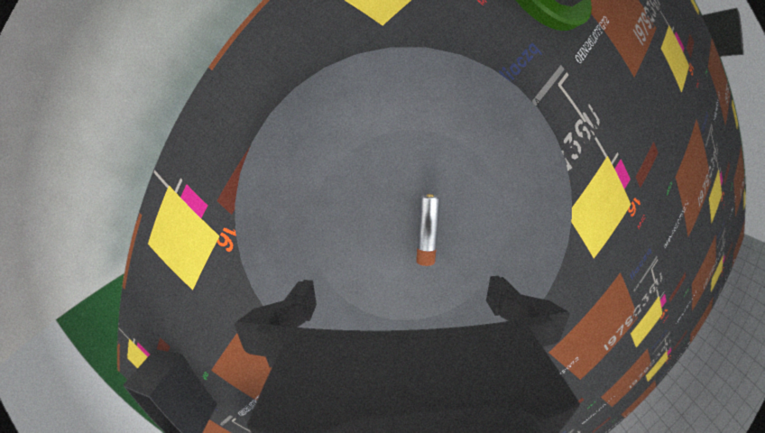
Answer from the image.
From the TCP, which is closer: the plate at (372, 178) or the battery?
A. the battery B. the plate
A. the battery
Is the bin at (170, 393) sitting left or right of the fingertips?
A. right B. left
B. left
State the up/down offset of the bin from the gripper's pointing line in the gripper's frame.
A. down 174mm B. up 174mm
A. down 174mm
